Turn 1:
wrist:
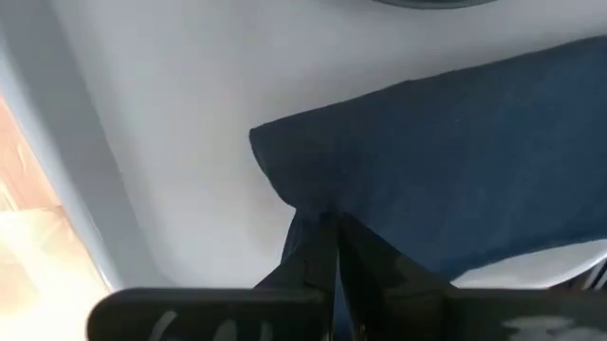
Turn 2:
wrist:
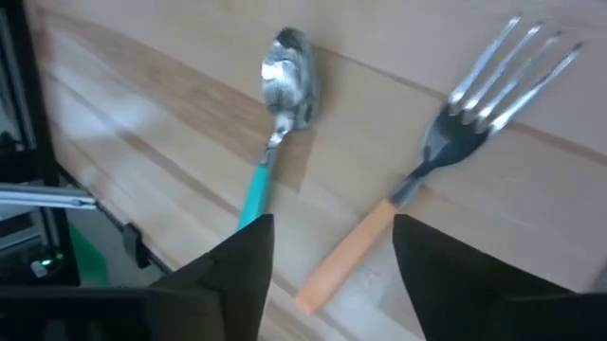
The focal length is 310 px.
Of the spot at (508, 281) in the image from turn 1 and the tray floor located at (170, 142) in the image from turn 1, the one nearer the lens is the tray floor located at (170, 142) in the image from turn 1.
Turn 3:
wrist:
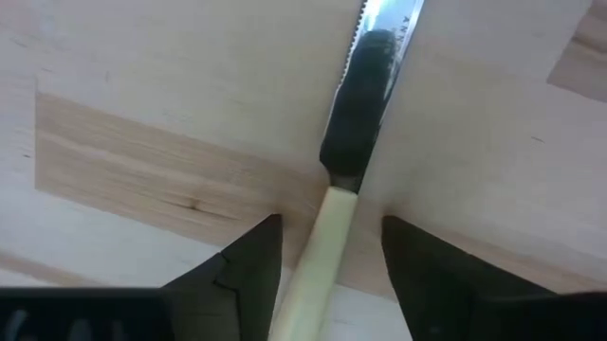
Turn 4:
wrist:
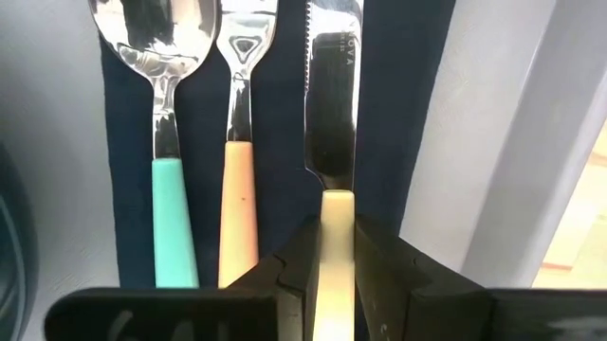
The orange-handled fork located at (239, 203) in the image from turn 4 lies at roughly four inches from the camera.
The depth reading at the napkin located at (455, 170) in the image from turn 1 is six inches.
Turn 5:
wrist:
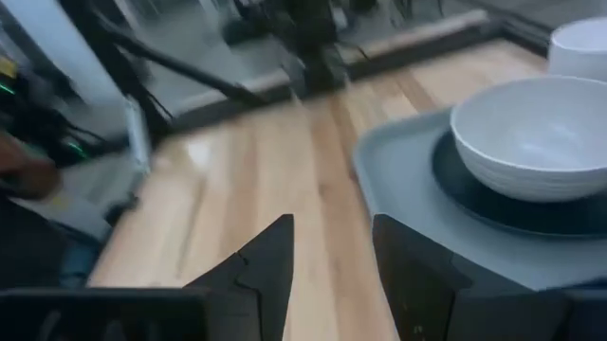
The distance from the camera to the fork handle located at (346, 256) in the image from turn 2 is seven inches.
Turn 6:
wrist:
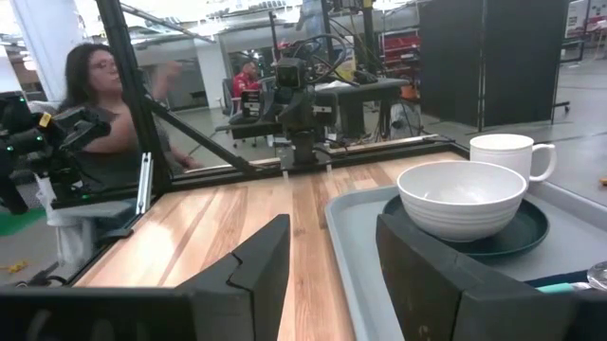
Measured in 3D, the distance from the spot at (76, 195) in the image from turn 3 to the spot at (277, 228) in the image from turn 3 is three inches.
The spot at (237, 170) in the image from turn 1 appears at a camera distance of six inches.
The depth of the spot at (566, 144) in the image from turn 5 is twelve inches.
